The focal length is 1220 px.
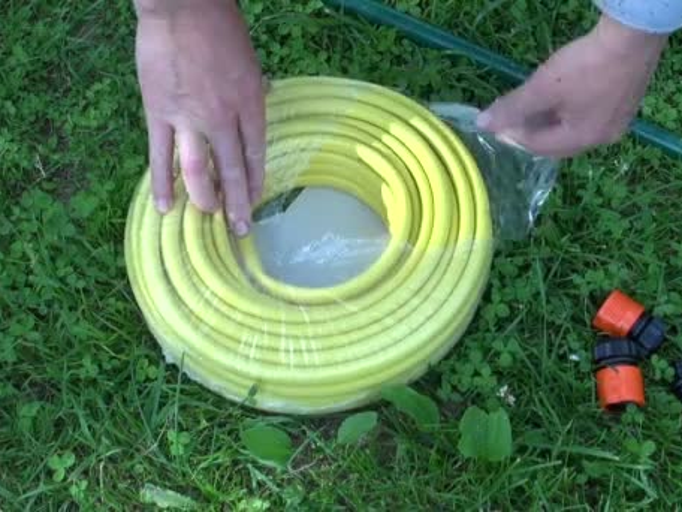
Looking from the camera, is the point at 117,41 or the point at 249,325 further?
the point at 117,41

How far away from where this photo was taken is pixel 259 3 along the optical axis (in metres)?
2.90

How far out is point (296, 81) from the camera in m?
2.64

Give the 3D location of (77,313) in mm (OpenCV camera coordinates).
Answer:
(-546, 119, 2537)

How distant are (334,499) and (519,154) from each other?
0.84 m

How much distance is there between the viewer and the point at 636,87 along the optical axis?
82.5 inches

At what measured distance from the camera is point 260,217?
8.70 ft

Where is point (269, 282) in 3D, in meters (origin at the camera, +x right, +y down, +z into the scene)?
(-0.14, 0.05, 2.46)

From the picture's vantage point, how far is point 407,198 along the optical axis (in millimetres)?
2522

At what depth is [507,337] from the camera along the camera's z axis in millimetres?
2505

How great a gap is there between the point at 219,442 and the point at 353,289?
0.40 meters

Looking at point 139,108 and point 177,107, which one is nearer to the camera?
point 177,107

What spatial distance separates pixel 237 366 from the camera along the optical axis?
2327mm

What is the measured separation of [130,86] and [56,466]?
90 centimetres

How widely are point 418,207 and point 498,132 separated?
0.88ft

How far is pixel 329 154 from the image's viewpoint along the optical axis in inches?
103

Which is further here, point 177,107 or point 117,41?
point 117,41

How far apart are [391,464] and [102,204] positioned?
33.0 inches

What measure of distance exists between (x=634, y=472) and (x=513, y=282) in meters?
0.46

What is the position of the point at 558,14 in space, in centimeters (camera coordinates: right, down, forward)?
(52, -58, 293)

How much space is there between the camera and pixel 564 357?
2.51m
